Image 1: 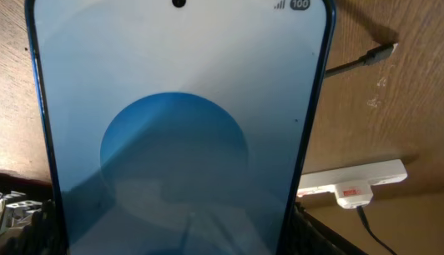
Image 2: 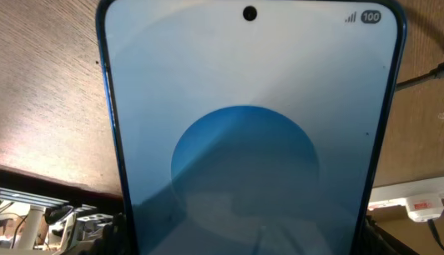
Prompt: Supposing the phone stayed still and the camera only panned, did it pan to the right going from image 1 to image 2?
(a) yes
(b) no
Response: (b) no

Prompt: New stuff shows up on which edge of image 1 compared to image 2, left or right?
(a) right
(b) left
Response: (a) right

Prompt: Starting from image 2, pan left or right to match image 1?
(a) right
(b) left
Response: (a) right

